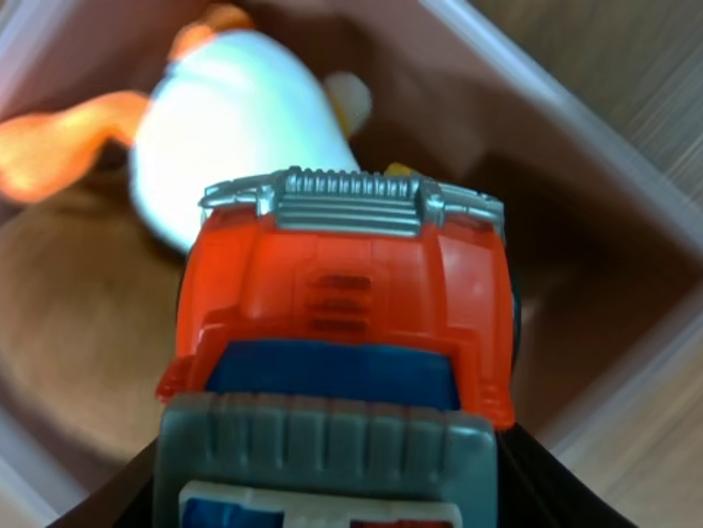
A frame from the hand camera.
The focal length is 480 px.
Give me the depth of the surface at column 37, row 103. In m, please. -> 0.155m
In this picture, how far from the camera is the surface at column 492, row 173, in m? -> 0.203m
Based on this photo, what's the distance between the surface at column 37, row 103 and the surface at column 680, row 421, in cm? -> 28.3cm
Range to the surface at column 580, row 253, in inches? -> 7.9in
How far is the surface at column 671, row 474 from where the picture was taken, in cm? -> 21.2cm
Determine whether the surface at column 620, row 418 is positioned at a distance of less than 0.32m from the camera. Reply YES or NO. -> YES
